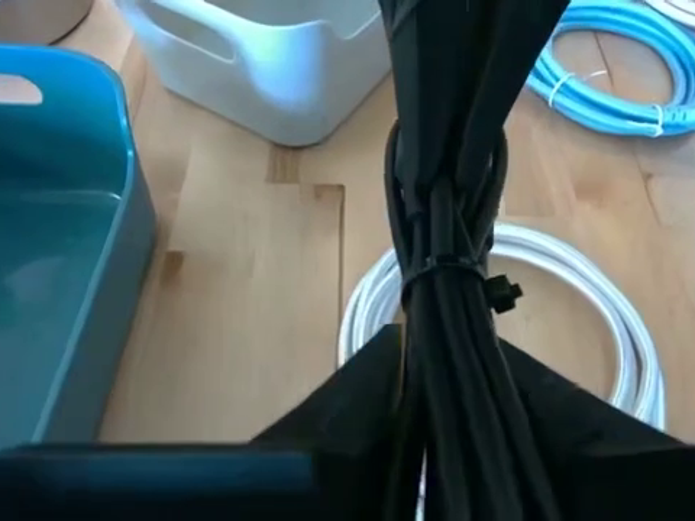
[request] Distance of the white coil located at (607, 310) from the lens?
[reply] 219 mm
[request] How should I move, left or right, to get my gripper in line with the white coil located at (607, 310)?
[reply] Right
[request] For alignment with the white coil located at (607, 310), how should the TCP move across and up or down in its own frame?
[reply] Right by 90 mm; down by 39 mm
